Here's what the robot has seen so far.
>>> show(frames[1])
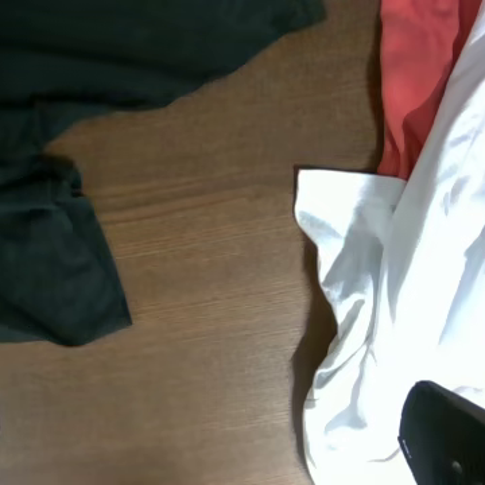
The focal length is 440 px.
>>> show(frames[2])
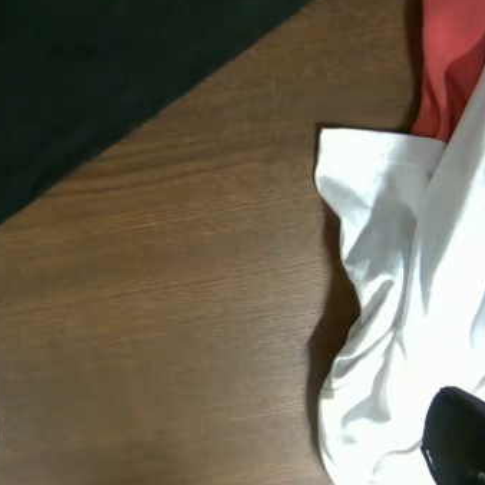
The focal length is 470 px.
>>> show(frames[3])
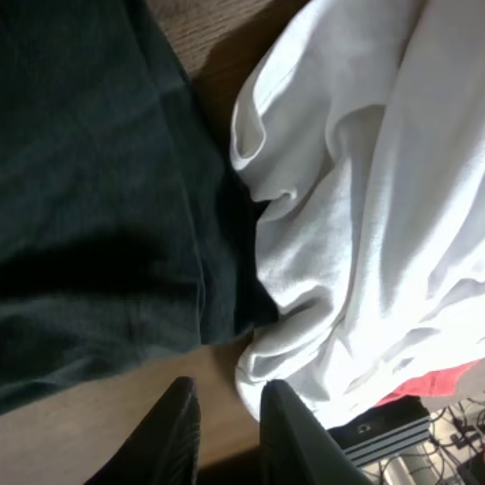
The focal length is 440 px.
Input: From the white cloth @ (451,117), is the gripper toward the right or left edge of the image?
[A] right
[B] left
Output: [B] left
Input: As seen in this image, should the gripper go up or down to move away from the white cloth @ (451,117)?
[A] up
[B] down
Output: [B] down
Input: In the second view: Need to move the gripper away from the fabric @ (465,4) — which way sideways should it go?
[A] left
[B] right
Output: [A] left
